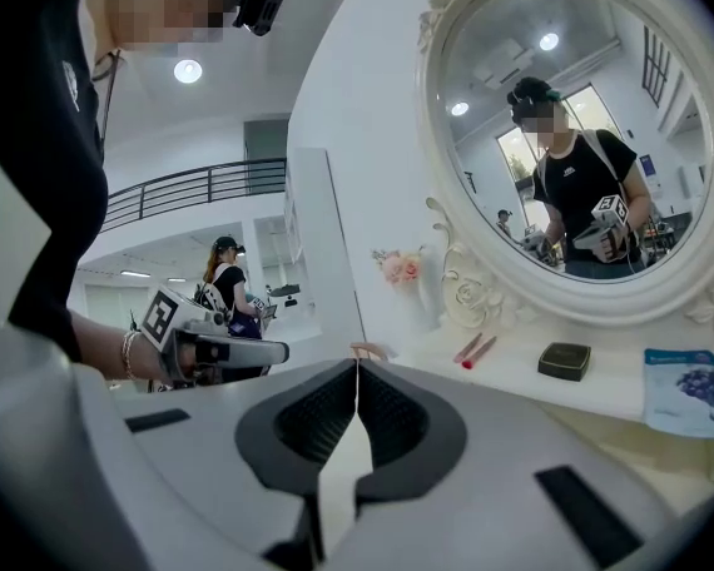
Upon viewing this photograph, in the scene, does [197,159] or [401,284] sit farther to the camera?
[197,159]

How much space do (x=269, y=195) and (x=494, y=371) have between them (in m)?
3.92

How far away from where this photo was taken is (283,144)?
3.41 metres

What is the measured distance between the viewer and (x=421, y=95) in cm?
28.7

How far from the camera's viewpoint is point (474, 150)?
11.24 inches

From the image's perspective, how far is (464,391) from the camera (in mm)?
69

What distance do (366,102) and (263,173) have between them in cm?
373.7

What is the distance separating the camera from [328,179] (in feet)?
3.54

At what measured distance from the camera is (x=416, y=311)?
470 millimetres

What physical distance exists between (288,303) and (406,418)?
2560 millimetres

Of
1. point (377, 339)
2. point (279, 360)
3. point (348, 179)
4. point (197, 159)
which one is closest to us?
point (279, 360)

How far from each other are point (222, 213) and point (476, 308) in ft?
12.87

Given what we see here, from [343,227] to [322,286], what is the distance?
14.38 inches

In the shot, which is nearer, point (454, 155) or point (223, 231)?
point (454, 155)

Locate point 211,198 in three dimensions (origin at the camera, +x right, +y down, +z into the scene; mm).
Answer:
(-2828, -1611, 2889)

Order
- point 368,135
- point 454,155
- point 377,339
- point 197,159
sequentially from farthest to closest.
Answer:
point 197,159 > point 377,339 > point 368,135 > point 454,155

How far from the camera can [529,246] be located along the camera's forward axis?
0.25 metres

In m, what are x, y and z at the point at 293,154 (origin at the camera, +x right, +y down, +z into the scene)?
(-0.406, -0.816, 0.998)

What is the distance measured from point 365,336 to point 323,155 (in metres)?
1.19

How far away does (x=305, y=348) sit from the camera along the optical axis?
1.02 meters

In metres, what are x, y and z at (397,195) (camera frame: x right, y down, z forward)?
(0.126, -0.275, 0.535)

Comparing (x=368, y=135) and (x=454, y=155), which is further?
(x=368, y=135)

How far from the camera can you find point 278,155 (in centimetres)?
338.2
